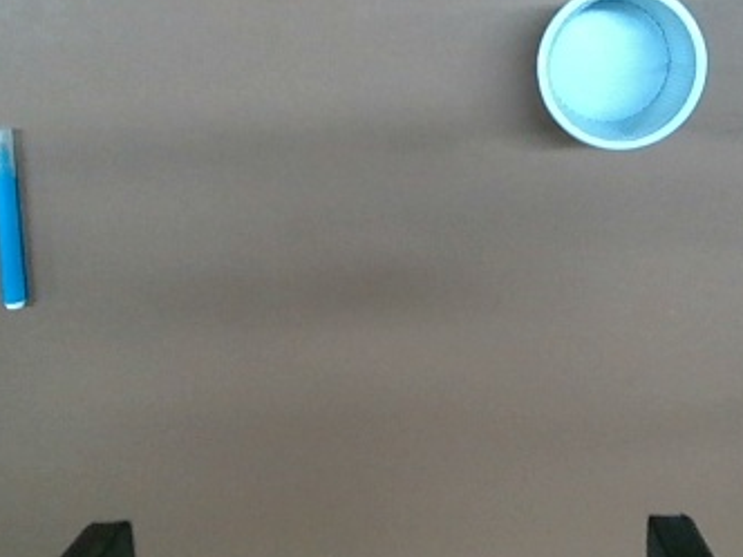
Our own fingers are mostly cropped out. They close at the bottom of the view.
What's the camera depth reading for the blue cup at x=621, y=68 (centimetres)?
55.7 centimetres
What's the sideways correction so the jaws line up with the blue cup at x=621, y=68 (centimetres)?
12.4 centimetres right
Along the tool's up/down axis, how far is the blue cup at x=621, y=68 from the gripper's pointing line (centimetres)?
11.0 centimetres up
